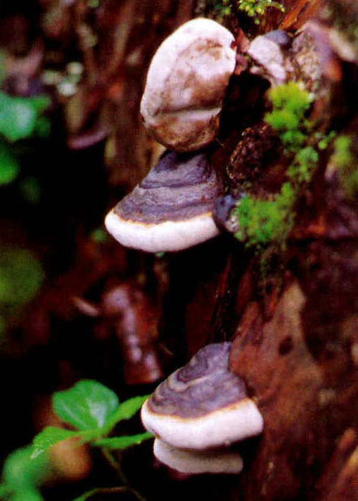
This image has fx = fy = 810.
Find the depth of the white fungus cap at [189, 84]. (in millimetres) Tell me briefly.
438mm.
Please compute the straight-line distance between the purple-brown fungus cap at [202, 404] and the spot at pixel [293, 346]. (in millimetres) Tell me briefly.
Best guess: 53mm.
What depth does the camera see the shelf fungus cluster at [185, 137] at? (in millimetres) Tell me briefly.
456mm, roughly.
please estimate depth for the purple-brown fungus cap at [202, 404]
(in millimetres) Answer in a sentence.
Its depth is about 400mm.
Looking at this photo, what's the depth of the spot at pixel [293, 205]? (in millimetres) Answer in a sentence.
It's about 405mm away.
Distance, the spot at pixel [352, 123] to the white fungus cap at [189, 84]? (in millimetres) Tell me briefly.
roughly 100mm
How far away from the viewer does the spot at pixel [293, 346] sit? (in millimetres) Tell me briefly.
Somewhere near 402mm.
